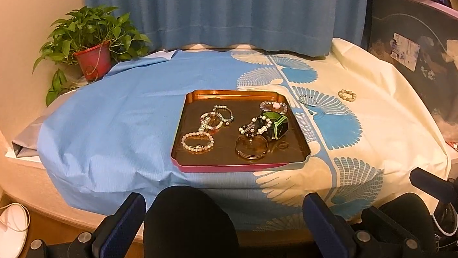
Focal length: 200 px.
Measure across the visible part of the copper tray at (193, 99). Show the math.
True size ≈ 25.9 cm
Edges: (176, 131), (301, 131)
Apparent size = 301 − 176 = 125 px
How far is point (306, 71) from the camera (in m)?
0.67
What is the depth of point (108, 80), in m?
0.57
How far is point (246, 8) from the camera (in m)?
0.71
